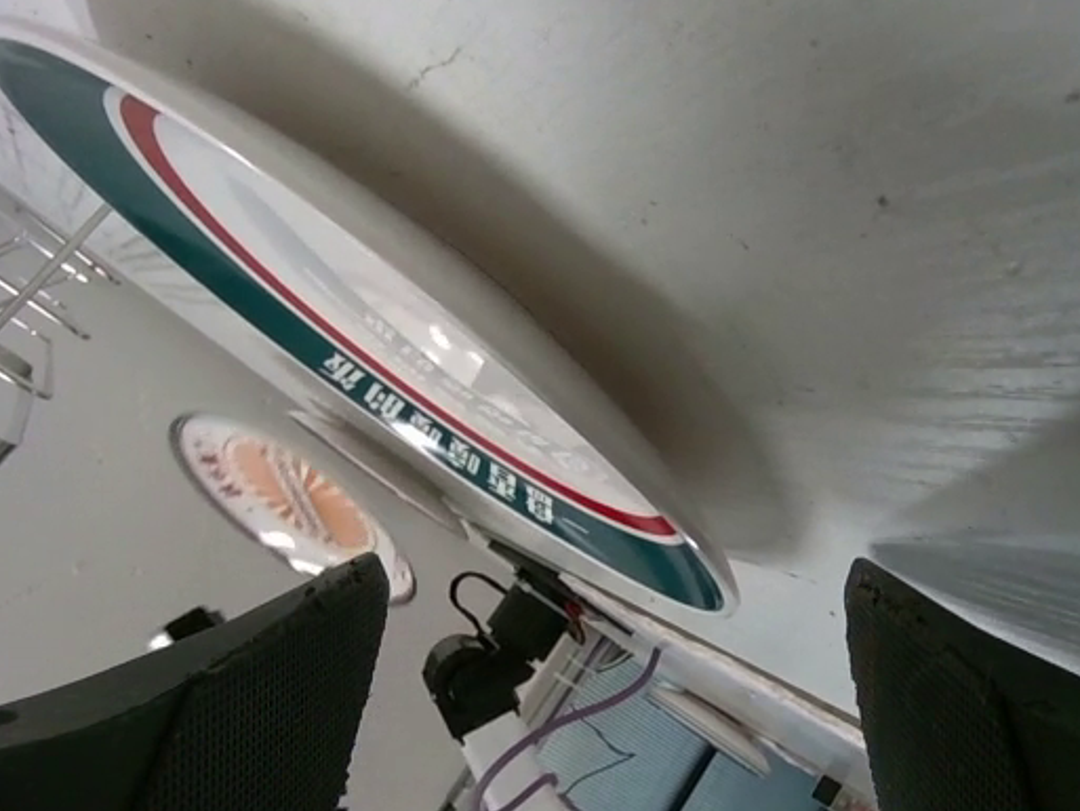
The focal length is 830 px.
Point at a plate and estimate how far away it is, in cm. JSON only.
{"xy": [350, 289], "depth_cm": 21.3}
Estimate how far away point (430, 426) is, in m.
0.26
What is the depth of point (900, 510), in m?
0.12
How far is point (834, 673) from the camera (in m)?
0.29
